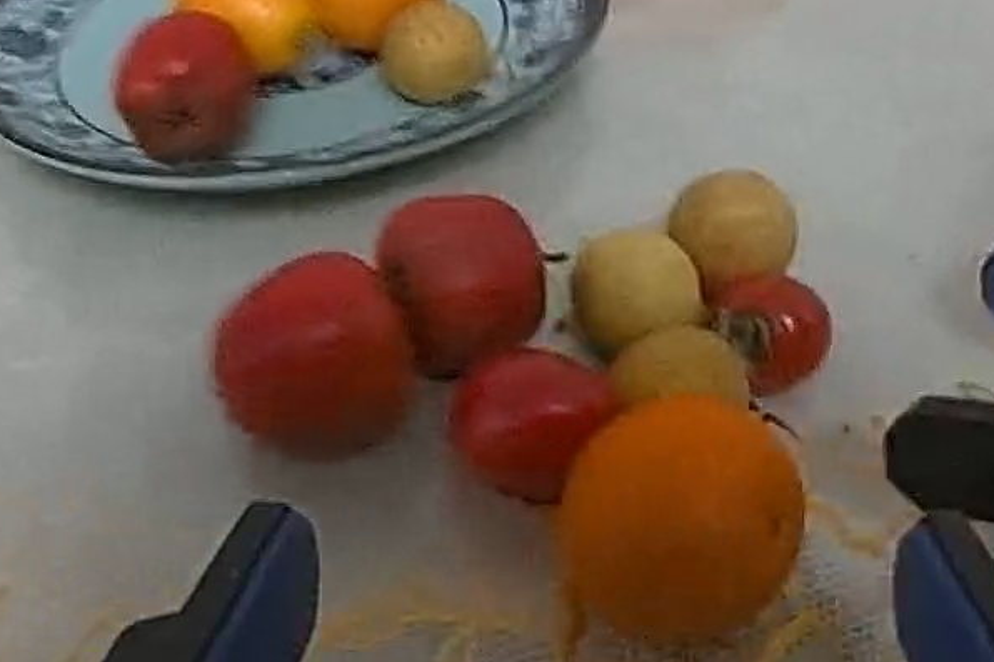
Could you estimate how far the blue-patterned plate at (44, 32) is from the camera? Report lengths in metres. 0.248 m.
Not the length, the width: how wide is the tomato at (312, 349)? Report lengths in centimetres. 3.1 cm.
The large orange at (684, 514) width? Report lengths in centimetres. 3.3 cm.
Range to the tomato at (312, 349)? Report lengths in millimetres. 151 mm.
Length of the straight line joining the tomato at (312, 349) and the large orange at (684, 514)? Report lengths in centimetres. 6.2 cm.
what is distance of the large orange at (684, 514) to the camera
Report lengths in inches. 5.2 in.
